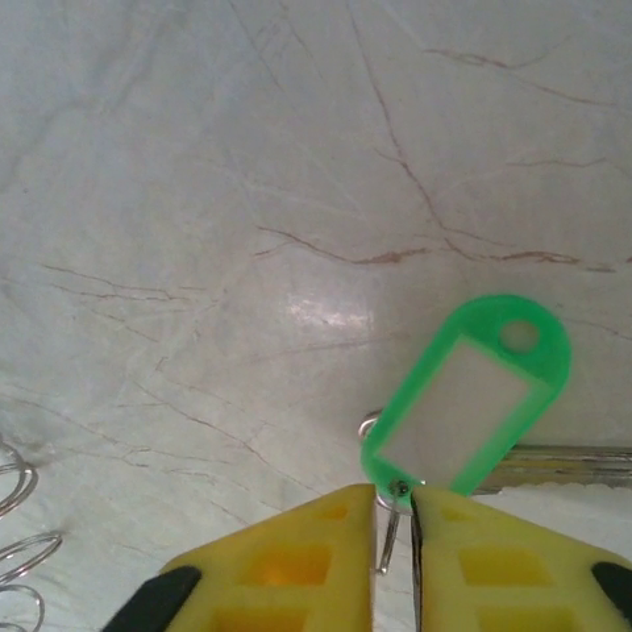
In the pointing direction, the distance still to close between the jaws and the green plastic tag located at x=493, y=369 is 0.6 centimetres.
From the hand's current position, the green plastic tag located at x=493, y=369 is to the right.
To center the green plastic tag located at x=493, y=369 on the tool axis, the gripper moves 1.6 centimetres to the right and 2.7 centimetres up.
